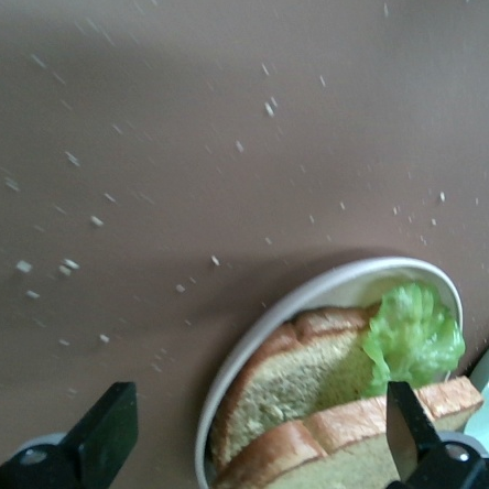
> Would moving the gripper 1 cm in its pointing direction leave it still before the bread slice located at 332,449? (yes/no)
yes
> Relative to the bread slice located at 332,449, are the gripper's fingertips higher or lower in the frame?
higher
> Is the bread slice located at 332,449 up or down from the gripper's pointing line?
down
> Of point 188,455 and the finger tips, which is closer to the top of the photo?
the finger tips
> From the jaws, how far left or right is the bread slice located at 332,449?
right: 29 mm
